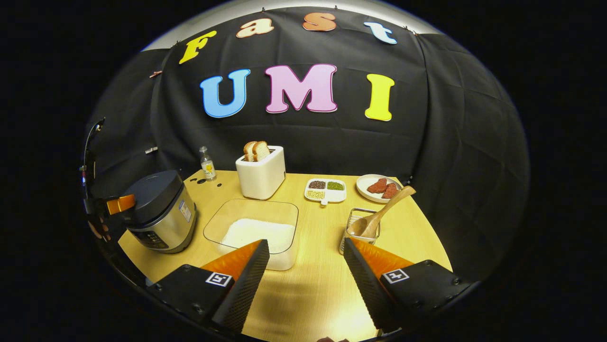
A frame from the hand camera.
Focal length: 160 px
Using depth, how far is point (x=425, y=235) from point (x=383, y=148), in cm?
59.9 centimeters
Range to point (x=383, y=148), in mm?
779 millimeters
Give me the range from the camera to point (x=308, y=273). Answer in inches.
10.9 inches
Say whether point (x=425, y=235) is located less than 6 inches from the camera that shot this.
nope
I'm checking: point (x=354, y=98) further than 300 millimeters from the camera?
yep
